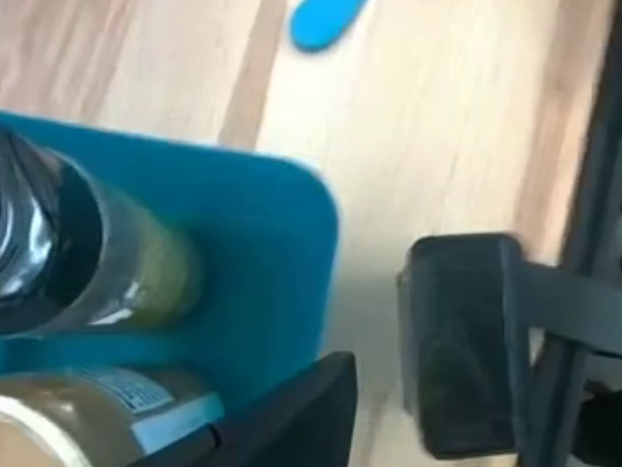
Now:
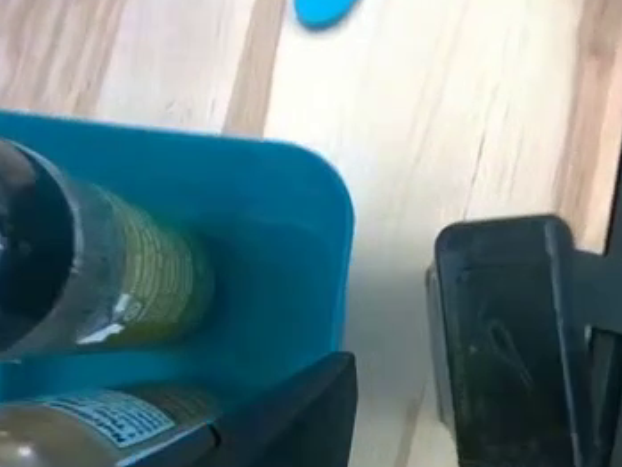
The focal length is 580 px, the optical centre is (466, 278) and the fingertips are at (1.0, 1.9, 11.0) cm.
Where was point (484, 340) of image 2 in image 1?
[447, 336]
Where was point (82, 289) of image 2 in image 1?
[102, 279]
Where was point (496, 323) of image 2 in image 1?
[457, 322]
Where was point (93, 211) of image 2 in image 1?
[116, 212]
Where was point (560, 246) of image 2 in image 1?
[512, 260]
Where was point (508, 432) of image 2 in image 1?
[463, 415]
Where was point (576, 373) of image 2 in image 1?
[521, 368]
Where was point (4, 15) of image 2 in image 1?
[17, 18]
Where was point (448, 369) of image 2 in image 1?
[415, 360]
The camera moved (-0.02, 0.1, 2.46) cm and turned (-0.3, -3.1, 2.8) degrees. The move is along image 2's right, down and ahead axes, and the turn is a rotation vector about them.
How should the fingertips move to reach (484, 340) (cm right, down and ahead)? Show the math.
Same point in image 1: (447, 336)
Lens distortion: small
With the camera's turn undone = (447, 336) rotated by (0.3, 3.1, -2.8) degrees = (481, 333)
Shift in y = 333 − 340 = -7 px, too small to triangulate
Depth by eye ≈ 12.6 cm
Right of the camera = (x − centre x) × depth ÷ focal length = (484 − 466) × 12.6 ÷ 580 = 0.4 cm
Down from the camera = (y − centre y) × depth ÷ focal length = (340 − 278) × 12.6 ÷ 580 = 1.3 cm
From the fingertips = (right, down, depth) − fingertips = (0.4, 1.3, 12.6) − (1.0, 1.9, 11.0) = (-0.6, -0.6, 1.6) cm
Would the fingertips close on that exact spot? no
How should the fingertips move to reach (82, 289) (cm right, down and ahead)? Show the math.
Same point in image 1: (102, 279)
Lens distortion: small
With the camera's turn undone = (102, 279) rotated by (0.3, 3.1, -2.8) degrees = (145, 292)
Shift in x = 145 − 82 = 63 px
Pixels from centre = 145 − 466 = -321 px
Depth = (focal length × move right − pixels from centre × move ahead) ÷ shift = (580 × (-0.02) − (-321) × 2.46) ÷ 63 = (-11.6 − (-789.66)) ÷ 63 = 778.06 ÷ 63 = 12.4 cm
Right of the camera ≈ -8.4 cm
Down from the camera ≈ 0.2 cm
From the fingertips = (right, down, depth) − fingertips = (-8.4, 0.2, 12.4) − (1.0, 1.9, 11.0) = (-9.4, -1.7, 1.4) cm
Would the fingertips close on that exact spot? no
